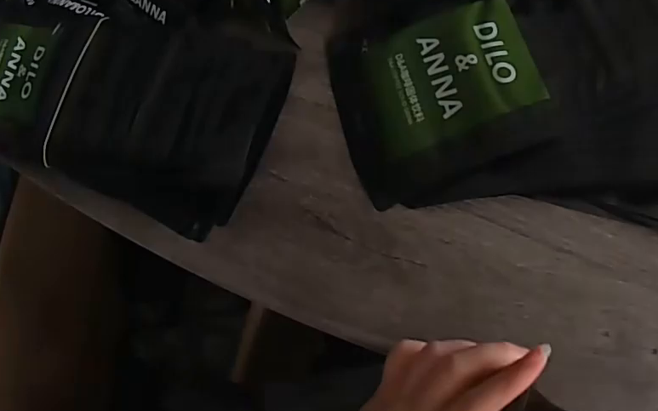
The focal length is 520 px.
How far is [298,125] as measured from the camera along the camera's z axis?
0.332 meters

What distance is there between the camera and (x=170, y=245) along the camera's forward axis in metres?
0.334

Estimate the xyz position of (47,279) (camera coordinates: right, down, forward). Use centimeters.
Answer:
(-62.7, 17.0, 101.5)

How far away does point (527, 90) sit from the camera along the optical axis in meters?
0.266

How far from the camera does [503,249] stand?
0.287 meters

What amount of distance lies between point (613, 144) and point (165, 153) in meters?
0.266

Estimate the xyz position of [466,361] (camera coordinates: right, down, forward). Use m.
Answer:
(0.060, 0.073, 0.228)

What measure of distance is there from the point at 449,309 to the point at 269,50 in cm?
19.7

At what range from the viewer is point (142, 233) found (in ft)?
1.108

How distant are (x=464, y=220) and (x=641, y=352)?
0.433ft

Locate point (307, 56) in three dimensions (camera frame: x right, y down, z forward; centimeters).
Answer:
(-1.6, -9.7, 33.7)

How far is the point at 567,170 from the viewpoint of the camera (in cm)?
26.1

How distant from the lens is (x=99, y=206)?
34.4 cm

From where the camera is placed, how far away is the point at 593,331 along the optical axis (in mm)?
263

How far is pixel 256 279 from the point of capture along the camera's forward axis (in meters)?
0.318
